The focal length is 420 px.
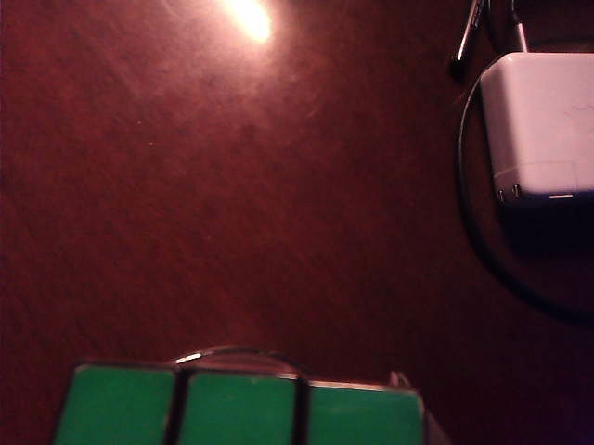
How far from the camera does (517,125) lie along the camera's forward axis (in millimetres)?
216

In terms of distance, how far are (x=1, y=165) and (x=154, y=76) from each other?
0.084m

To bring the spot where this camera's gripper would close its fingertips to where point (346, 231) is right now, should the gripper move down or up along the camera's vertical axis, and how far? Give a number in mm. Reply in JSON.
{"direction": "up", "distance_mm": 32}

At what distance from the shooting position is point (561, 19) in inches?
10.60

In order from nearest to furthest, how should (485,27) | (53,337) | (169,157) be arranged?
(53,337) < (169,157) < (485,27)

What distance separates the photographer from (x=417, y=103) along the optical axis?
24.0 cm

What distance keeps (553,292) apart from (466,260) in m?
0.052

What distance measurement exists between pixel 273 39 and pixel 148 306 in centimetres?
15.6

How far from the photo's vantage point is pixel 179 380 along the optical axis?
0.221ft

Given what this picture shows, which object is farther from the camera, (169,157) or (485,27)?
(485,27)

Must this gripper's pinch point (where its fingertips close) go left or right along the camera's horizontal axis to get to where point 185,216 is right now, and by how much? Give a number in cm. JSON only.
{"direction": "left", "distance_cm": 4.9}

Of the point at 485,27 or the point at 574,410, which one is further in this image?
the point at 485,27

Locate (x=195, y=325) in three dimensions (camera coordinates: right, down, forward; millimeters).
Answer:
(-50, 49, 198)

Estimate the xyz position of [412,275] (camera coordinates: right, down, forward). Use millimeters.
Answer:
(57, 28, 220)

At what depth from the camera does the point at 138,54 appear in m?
0.221

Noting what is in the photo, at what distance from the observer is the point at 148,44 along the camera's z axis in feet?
0.733

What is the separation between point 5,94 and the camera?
0.206 meters

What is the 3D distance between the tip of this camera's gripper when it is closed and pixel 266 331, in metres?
0.108

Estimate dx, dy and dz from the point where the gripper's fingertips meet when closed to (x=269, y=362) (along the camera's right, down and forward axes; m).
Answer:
(-0.006, 0.029, 0.103)

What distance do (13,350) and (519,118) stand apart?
262 millimetres

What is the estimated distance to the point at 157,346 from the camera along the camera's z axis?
194 millimetres

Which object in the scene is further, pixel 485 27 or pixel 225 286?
pixel 485 27

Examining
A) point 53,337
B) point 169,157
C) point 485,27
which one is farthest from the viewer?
point 485,27

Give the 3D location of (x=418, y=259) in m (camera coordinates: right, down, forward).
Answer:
(0.061, 0.020, 0.222)

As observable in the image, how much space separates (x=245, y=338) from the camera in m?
0.200

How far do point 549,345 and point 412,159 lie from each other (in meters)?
0.122

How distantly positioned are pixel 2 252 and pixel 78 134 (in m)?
0.064
